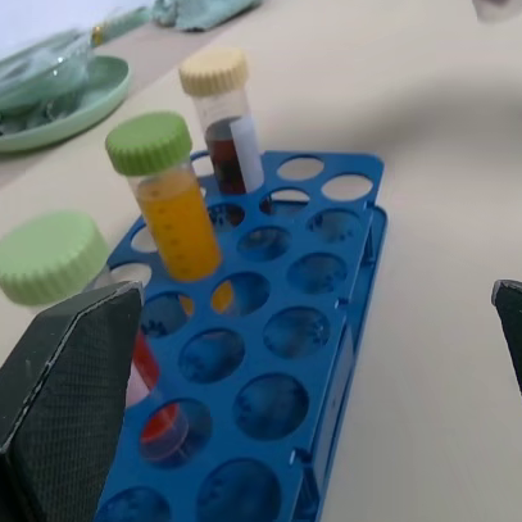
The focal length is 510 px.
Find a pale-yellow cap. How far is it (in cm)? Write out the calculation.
Location: (213, 72)
Endpoints: (181, 78), (247, 65)
Size in pixels = √((247 − 181)² + (78 − 65)²) = 67 px
True size ≈ 3.3 cm
Depth = focal length × true size ÷ size in pixels = 510 × 3.3 ÷ 67 = 25.1 cm
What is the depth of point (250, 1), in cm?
71.2
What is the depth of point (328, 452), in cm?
20.0
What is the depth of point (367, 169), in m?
0.281
